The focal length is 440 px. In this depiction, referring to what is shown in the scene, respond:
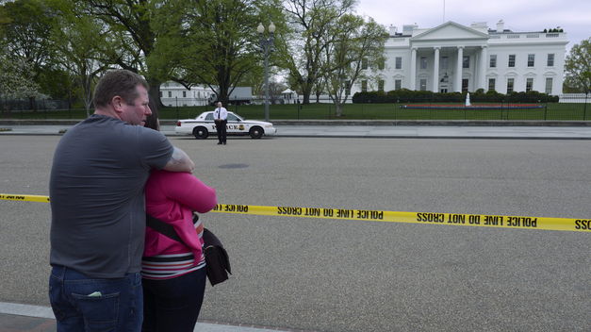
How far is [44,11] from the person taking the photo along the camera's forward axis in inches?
1523

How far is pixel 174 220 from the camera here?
6.99 ft

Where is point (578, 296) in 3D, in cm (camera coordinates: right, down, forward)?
(252, 116, 392)

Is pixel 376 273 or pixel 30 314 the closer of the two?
pixel 30 314

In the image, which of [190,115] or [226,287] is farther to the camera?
[190,115]

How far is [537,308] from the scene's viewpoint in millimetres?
3707

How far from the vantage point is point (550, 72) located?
75.7 metres

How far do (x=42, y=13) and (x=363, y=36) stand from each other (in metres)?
29.2

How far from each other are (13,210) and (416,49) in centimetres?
7484

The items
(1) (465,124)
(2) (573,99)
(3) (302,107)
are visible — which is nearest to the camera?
(1) (465,124)

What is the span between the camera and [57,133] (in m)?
24.0

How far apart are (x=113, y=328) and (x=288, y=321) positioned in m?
1.81

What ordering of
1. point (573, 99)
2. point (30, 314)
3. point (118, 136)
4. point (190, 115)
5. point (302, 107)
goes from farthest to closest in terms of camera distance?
point (573, 99) > point (302, 107) > point (190, 115) > point (30, 314) > point (118, 136)

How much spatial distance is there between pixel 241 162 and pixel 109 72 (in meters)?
10.1

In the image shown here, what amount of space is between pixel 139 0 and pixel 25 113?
15.5m

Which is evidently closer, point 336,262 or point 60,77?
point 336,262

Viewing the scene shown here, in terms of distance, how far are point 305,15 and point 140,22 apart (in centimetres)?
1703

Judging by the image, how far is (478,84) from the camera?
74.9 metres

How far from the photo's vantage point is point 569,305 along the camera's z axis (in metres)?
3.76

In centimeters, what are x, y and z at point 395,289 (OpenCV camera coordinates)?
(93, 115, 411)

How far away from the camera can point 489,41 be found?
3031 inches

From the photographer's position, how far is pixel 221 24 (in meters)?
27.6

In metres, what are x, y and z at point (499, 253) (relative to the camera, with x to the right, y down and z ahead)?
(2.32, 0.99, 5.01)
